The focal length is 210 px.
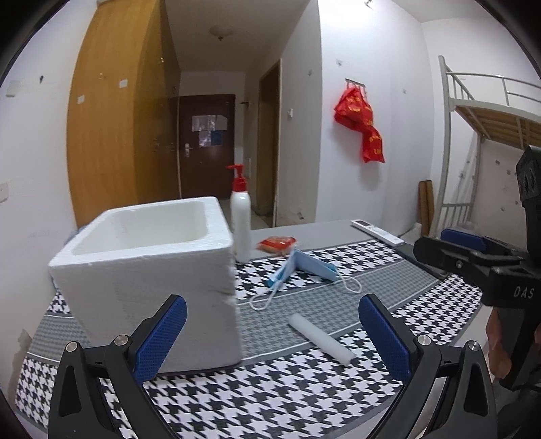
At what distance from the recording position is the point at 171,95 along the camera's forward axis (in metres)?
2.162

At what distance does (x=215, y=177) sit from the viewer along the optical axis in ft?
11.927

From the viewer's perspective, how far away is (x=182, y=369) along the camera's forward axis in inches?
7.33

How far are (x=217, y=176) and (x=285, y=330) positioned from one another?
3724mm

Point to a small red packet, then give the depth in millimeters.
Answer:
(277, 243), 470 millimeters

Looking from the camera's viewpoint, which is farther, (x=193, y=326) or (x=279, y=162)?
(x=279, y=162)

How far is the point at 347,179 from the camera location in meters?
1.484

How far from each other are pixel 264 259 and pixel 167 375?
1.009 feet

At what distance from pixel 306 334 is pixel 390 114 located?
1912mm

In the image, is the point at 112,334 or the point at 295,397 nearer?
the point at 112,334

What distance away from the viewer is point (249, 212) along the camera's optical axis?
396 millimetres

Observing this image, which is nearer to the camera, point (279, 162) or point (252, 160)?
point (279, 162)

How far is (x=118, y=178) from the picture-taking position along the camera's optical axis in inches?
41.66

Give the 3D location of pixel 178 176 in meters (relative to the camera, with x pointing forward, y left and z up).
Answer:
(3.302, 1.651, 1.033)

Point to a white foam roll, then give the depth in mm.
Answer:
(321, 338), 238 mm

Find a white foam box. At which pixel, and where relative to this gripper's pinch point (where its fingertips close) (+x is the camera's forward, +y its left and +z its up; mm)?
(148, 280), offset (4, 92, 1)

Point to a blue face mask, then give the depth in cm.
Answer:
[315, 267], 37.8 cm

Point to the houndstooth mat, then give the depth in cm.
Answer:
[270, 398], 17.1 cm

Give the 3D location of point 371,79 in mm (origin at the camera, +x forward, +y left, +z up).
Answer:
(1201, -815, 1278)

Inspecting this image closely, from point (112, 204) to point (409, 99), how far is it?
2.684m

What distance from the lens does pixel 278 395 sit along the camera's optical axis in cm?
17.5

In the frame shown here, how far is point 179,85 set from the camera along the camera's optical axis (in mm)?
2673
